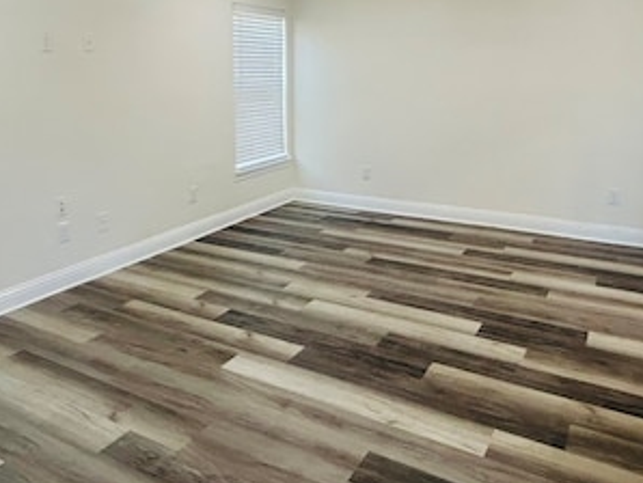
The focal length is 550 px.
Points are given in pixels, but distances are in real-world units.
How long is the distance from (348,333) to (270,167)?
2.87 metres

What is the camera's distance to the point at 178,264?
165 inches

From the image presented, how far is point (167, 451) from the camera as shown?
225 cm

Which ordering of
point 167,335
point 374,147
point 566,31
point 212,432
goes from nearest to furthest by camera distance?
point 212,432 < point 167,335 < point 566,31 < point 374,147

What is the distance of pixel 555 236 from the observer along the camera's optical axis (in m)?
4.85

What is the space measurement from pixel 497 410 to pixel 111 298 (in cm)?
239

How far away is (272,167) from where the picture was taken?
18.5 ft

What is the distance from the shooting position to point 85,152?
368 centimetres

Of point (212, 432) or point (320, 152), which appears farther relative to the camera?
point (320, 152)

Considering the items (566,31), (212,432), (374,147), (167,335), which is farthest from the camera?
(374,147)

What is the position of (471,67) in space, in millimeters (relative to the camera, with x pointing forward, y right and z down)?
(4802, 1334, -1575)

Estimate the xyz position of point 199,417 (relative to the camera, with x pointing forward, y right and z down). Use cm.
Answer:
(245, -53, 73)

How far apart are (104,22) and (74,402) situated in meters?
2.50

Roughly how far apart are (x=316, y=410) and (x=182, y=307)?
4.32 ft

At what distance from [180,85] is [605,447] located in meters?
3.68

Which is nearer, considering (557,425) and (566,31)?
(557,425)

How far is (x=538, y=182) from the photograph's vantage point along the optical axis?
4.82m

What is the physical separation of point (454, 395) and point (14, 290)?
2661 millimetres

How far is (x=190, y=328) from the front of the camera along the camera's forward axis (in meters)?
3.19

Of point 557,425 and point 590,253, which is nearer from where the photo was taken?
point 557,425

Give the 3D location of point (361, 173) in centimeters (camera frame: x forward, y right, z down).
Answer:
(560, 40, -73)

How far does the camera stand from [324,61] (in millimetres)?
5436

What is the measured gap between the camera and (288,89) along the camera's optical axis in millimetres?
5654
